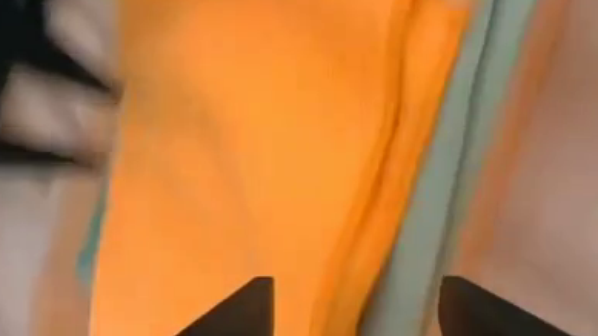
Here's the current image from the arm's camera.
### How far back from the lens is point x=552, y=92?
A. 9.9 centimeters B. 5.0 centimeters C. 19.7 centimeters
C

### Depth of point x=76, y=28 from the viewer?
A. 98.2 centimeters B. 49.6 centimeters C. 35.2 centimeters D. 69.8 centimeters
C

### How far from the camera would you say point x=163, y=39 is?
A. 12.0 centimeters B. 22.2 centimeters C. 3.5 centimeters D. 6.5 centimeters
B

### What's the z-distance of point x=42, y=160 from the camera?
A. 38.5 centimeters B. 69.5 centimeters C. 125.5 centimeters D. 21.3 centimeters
D

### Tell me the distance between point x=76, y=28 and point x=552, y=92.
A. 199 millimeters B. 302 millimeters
B

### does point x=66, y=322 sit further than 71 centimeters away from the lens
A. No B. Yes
A

